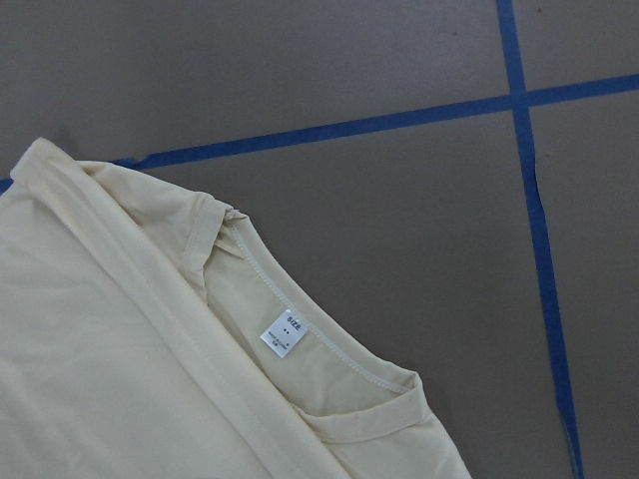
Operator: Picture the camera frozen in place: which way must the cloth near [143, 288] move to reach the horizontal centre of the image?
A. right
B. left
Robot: A
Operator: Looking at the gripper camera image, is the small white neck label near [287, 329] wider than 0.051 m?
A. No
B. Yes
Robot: A
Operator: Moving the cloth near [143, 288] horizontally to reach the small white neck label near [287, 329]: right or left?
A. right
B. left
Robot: A
